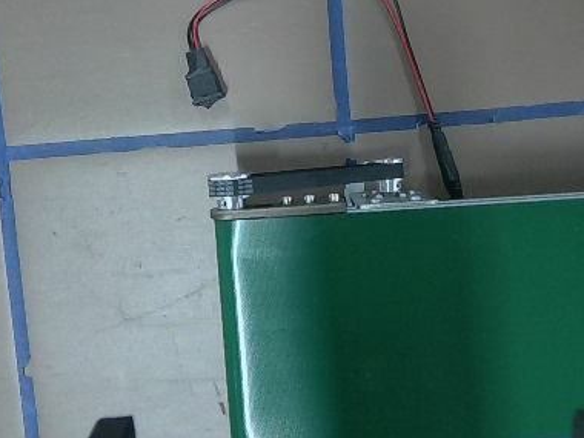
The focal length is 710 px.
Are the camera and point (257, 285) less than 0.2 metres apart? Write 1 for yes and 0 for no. 0
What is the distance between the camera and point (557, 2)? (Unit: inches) About 18.7 inches.
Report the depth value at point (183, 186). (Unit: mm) About 496 millimetres.
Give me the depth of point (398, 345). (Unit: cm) About 43.6 centimetres.
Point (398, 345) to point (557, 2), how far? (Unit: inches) About 10.0 inches.
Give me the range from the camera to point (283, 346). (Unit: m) About 0.436 metres.
